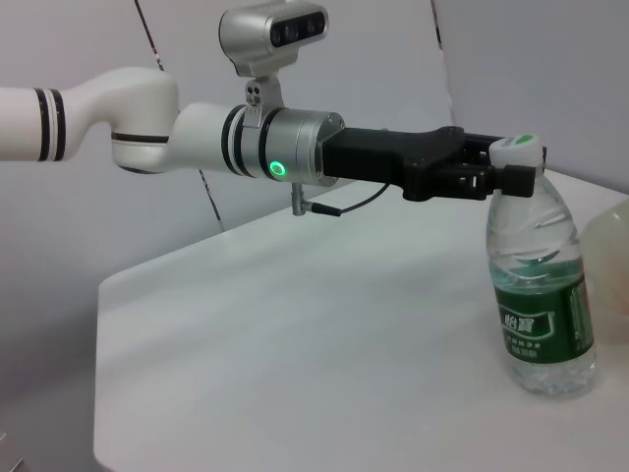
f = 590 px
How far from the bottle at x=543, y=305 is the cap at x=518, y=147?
about 0.105 meters

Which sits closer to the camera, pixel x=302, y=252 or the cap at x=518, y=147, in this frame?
the cap at x=518, y=147

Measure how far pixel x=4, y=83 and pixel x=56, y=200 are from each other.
about 0.160 meters

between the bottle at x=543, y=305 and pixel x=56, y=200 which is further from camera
pixel x=56, y=200

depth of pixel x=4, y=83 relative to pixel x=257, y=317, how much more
about 0.112 meters

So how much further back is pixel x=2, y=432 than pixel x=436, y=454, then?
about 0.479 meters

